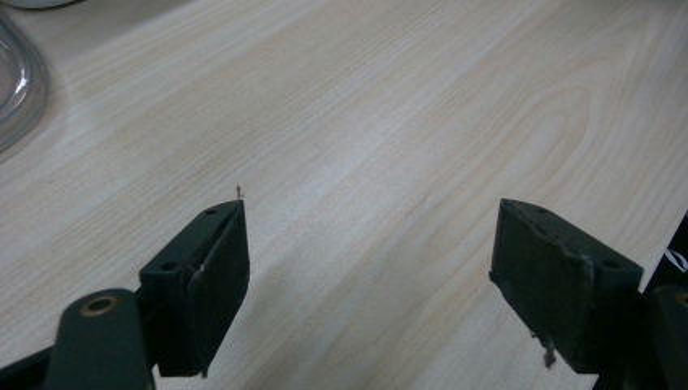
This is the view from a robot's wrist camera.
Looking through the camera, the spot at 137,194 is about 13 cm away.
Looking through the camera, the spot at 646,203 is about 15 cm away.
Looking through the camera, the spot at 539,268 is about 7 cm away.
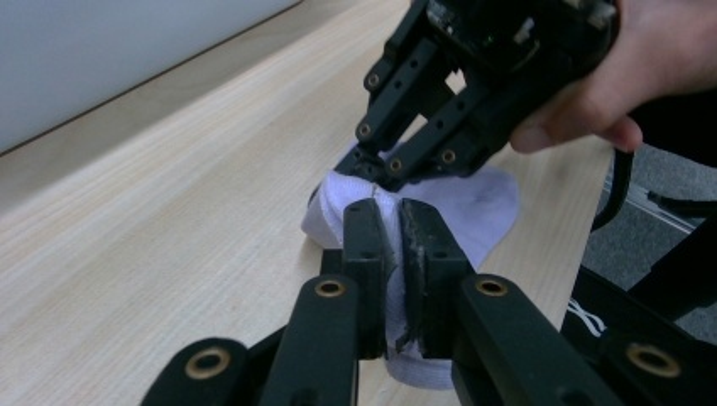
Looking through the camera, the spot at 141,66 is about 21 cm away.
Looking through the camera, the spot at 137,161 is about 19 cm away.
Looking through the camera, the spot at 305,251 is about 18 cm away.
